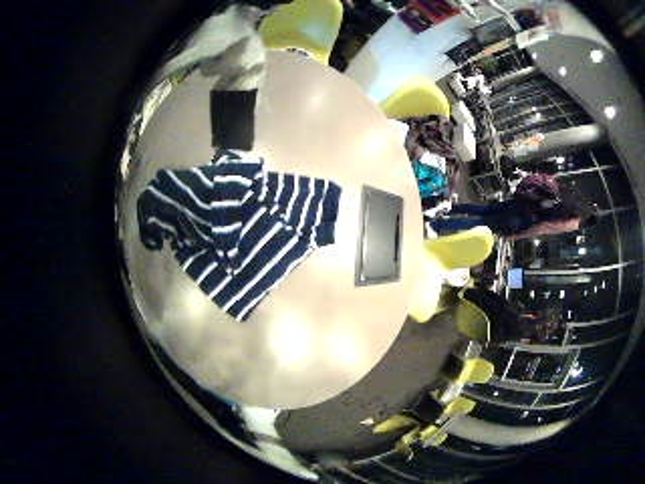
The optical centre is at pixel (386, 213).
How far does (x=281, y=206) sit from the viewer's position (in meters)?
0.230

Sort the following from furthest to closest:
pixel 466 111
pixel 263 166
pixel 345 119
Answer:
pixel 466 111
pixel 345 119
pixel 263 166

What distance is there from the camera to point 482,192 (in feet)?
9.347

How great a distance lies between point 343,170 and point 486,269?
10.422 feet

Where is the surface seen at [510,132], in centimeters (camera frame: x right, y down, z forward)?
(446.5, -291.4, 402.3)

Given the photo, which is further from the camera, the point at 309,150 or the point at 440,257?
the point at 440,257

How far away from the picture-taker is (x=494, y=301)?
0.999m

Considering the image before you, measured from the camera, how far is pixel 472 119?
9.591ft

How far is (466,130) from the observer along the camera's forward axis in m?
2.345

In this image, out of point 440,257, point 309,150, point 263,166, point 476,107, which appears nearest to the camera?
point 263,166

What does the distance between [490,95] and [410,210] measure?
7381 millimetres

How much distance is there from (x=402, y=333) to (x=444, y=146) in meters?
1.697

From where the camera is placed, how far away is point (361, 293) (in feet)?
1.036

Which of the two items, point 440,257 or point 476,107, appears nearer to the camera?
point 440,257

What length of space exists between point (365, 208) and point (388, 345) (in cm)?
38.3

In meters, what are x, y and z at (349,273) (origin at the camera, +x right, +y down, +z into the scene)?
(-0.080, 0.129, 0.306)

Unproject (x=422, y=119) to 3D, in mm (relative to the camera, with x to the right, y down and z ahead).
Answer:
(179, -471, 681)

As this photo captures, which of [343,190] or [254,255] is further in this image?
[343,190]

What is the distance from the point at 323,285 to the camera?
0.267m

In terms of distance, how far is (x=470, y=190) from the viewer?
8.842 feet

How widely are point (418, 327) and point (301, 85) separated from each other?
2073mm

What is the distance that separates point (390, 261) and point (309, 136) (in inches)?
13.68

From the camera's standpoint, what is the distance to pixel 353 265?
0.315 m
